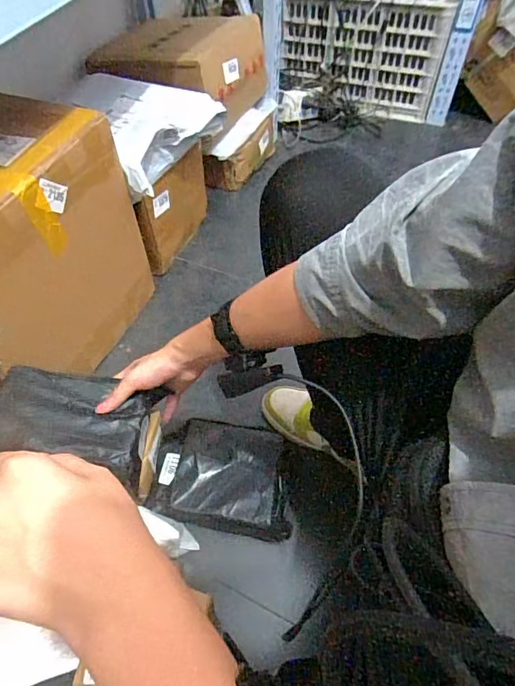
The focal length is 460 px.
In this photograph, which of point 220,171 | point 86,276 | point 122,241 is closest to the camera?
point 86,276

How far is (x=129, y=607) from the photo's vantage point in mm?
198

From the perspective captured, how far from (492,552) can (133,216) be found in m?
0.870

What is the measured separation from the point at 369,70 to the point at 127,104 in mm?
888

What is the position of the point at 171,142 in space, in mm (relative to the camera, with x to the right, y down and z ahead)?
(-184, -402, 958)

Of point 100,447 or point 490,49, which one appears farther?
point 490,49

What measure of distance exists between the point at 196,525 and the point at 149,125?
77.7 centimetres

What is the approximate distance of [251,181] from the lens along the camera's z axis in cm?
142.8

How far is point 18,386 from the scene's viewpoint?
0.576 m

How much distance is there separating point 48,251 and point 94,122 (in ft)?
0.733

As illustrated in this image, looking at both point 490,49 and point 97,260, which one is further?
point 490,49

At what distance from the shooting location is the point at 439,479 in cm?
41.3

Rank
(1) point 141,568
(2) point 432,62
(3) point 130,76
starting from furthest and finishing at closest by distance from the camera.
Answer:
(2) point 432,62
(3) point 130,76
(1) point 141,568

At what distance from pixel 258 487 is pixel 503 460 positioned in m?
0.465

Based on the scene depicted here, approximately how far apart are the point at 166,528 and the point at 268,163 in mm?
1244

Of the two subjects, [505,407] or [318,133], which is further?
[318,133]

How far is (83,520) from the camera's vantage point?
0.732 ft

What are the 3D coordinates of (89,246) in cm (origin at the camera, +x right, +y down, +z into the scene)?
(-32.3, -17.6, 86.1)

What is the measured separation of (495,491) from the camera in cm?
33.8

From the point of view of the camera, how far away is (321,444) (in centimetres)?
79.8

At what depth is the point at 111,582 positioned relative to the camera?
204 millimetres

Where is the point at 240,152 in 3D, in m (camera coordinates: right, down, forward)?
(-0.059, -0.529, 1.347)

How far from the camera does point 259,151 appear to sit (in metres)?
1.439
